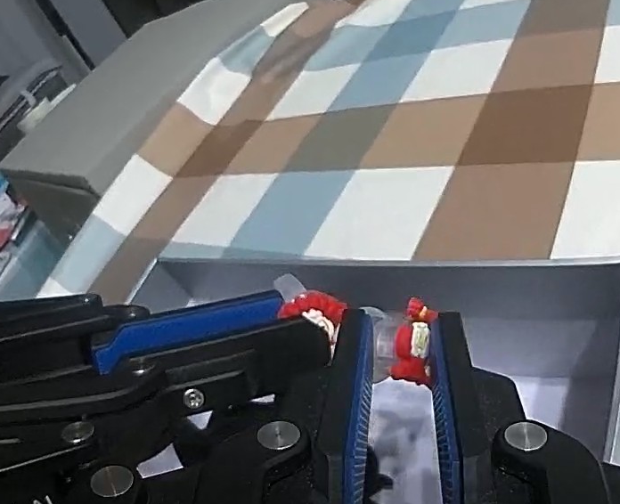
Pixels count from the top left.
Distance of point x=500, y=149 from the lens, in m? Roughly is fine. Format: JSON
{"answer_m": 0.26}

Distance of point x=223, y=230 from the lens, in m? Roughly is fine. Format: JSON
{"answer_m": 0.34}

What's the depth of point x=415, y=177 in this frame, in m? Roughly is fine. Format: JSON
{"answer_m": 0.28}

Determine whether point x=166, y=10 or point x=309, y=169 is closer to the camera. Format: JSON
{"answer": "point x=309, y=169"}

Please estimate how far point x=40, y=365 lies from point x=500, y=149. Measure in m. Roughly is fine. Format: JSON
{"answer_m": 0.22}

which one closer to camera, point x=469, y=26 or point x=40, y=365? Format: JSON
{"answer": "point x=40, y=365"}

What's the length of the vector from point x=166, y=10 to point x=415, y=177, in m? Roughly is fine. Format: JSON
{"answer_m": 2.49}

